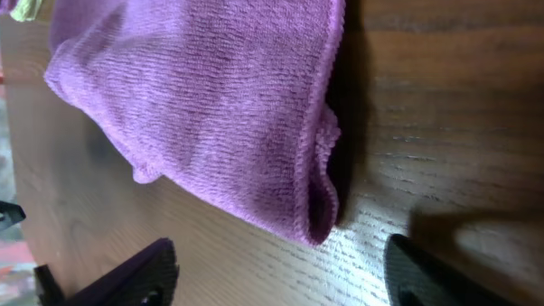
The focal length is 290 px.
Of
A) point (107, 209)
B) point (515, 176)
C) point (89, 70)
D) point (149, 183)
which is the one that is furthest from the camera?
point (107, 209)

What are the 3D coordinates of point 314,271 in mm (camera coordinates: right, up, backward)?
(18, -50, -125)

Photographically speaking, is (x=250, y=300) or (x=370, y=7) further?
(x=250, y=300)

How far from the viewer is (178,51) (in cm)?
12.2

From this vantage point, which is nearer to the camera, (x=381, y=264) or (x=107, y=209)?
(x=381, y=264)

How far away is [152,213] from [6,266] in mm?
1263

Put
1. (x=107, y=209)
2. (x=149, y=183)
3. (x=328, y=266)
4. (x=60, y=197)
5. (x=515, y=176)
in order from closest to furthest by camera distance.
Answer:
(x=515, y=176)
(x=328, y=266)
(x=149, y=183)
(x=107, y=209)
(x=60, y=197)

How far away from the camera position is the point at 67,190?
41.3cm

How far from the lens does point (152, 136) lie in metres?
0.129

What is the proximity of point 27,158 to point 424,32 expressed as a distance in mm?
805

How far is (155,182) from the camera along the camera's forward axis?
8.63 inches

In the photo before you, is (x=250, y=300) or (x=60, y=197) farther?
(x=60, y=197)

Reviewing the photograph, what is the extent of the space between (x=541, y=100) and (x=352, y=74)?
0.052 meters

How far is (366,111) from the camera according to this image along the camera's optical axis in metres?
0.102

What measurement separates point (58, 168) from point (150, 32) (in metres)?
0.411

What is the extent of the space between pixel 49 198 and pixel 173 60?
0.540 metres

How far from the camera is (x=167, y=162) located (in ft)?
0.418

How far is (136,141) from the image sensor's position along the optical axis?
0.136 m

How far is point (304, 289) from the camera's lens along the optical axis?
5.10 inches

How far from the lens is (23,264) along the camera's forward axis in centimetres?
108.3

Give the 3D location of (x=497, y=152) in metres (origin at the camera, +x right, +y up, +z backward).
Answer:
(0.061, 0.000, -0.078)

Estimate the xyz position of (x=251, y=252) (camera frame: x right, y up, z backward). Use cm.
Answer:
(-1.0, -5.1, -15.2)
